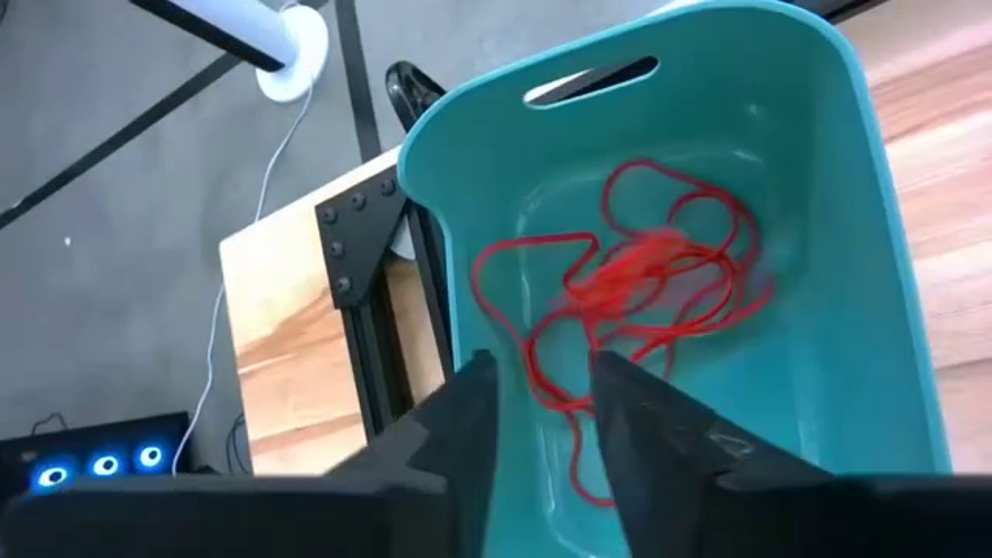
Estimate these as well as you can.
- the teal basket at (749, 113) target offset from the fingertips: Right: 8 centimetres, up: 5 centimetres, forward: 10 centimetres.
